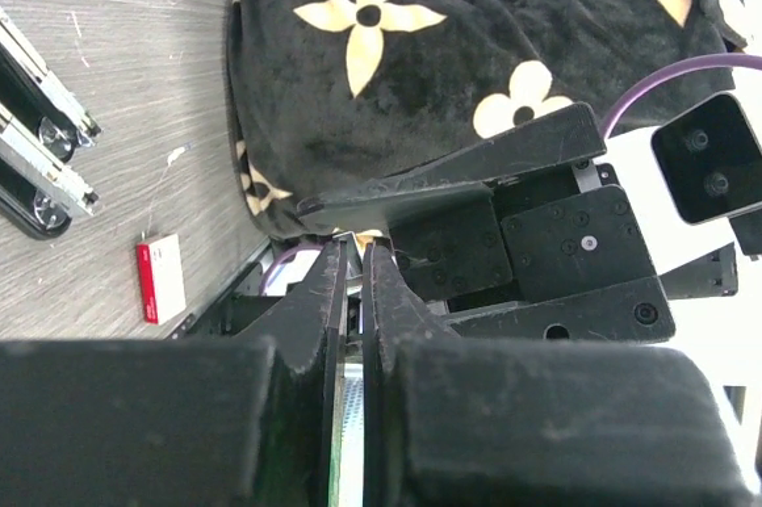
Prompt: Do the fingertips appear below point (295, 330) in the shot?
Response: no

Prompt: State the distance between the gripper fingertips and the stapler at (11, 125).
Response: approximately 22.4 cm

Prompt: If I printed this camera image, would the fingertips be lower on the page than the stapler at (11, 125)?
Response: yes

